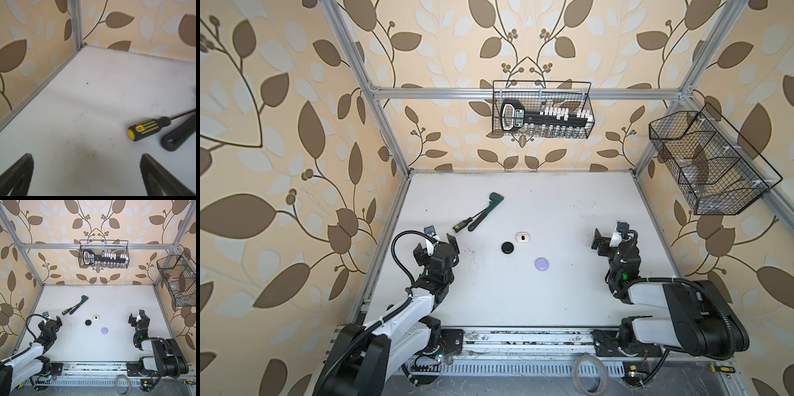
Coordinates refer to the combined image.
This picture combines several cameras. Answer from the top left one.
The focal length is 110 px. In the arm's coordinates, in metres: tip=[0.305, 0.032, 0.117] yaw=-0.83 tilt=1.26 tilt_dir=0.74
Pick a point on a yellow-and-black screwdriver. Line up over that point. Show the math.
Yellow-and-black screwdriver: pixel (148, 129)
Spot straight below the gripper: (87, 186)
Offset right in the picture ≈ 0.112 m
Offset up in the picture ≈ 0.071 m
Picture right, in the arm's axes = (cos(yaw), sin(yaw)) = (cos(-0.83), sin(-0.83)) = (0.675, -0.738)
Picture up, in the arm's axes = (-sin(yaw), cos(yaw)) = (0.738, 0.675)
Move = offset right × picture right + offset up × picture up = 0.112 × (0.675, -0.738) + 0.071 × (0.738, 0.675) = (0.128, -0.035) m
Target = tip + move = (0.305, 0.032) + (0.128, -0.035) = (0.433, -0.003) m
Length of the move = √(0.128² + (-0.035)²) = 0.133 m
Lined up already (within 0.02 m)? 0.133 ≥ 0.02, so no
